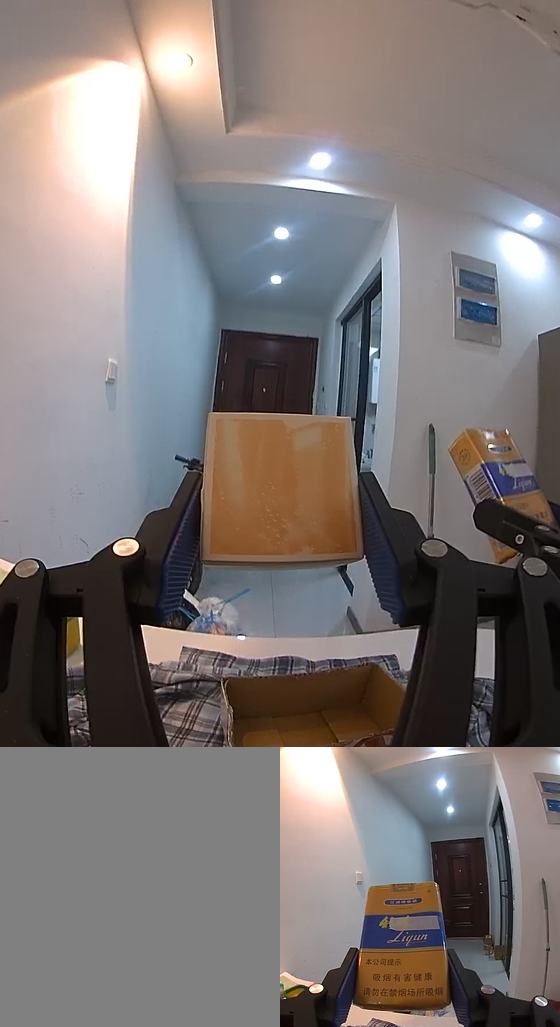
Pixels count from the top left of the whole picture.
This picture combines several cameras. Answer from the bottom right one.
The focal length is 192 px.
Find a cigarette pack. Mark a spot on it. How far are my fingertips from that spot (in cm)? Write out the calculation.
Where the fingertips would meet: at (401, 955), depth ~ 12.9 cm
Cigarette pack: at (402, 947), depth ~ 10.7 cm
Forward = object depth - fingertip depth = 10.7 - 12.9 = -2.2 cm
Right of the fingertips ~ 0.1 cm
Down from the fingertips ~ -1.1 cm
Straight-line distance = sqrt(forward**2 + right**2 + down**2) = sqrt((-2.2)**2 + 0.1**2 + (-1.1)**2) = 2.5 cm
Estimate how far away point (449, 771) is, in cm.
172.7
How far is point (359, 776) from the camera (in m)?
1.480
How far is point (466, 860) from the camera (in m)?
3.978
